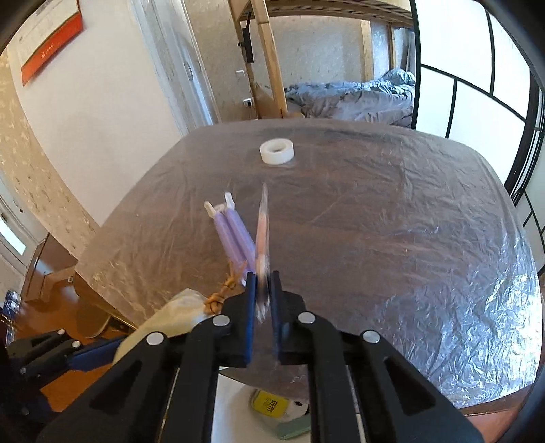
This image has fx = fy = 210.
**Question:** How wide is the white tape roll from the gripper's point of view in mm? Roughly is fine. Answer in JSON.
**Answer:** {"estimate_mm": 49}

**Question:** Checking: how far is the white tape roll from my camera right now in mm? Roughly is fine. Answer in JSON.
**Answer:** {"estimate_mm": 310}

